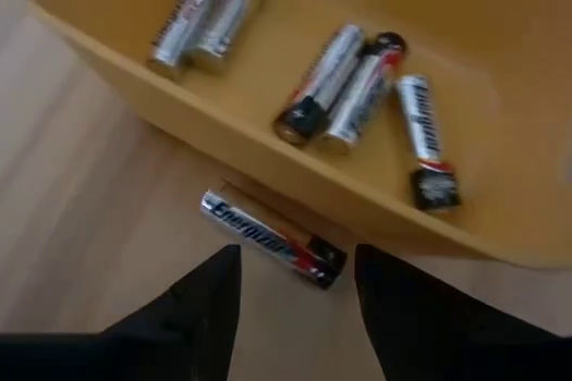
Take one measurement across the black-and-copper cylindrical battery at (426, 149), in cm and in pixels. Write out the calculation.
True size ≈ 5.0 cm
Endpoints: (412, 75), (439, 209)
Apparent size = √((439 − 412)² + (209 − 75)²) = 137 px
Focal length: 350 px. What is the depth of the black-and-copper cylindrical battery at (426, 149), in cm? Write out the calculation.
Distance from the camera = focal length × true size / apparent size = 350 × 5.0 / 137 = 12.8 cm
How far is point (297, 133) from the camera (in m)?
0.12
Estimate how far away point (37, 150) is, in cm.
12.8
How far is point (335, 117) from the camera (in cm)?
12.5
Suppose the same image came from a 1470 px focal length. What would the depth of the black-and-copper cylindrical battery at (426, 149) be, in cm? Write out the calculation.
Distance from the camera = focal length × true size / apparent size = 1470 × 5.0 / 137 = 53.6 cm
